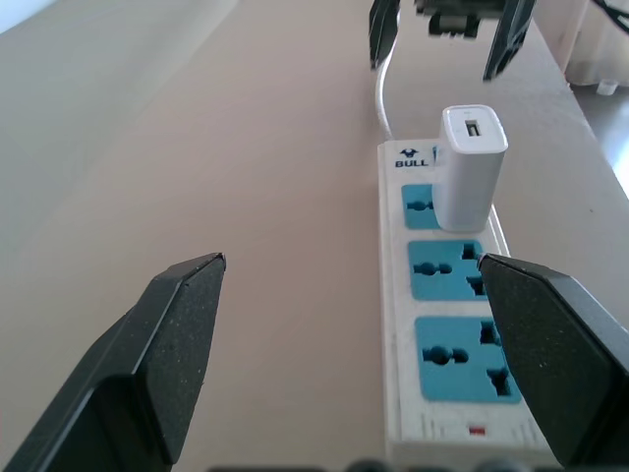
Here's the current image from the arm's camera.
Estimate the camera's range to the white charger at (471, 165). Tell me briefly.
About 156 mm from the camera.
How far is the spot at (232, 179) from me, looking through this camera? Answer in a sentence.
It's roughly 285 mm from the lens.
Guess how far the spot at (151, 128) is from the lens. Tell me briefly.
Estimated at 353 mm.
